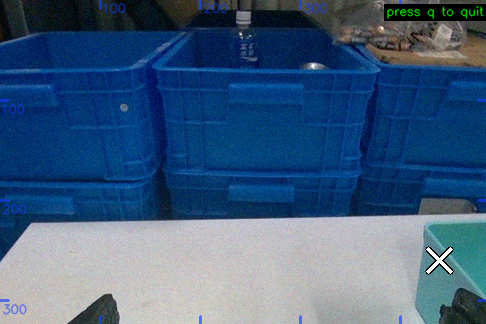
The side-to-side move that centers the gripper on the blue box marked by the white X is 172 millimeters right.
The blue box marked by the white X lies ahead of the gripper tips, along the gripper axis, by 223 millimeters.
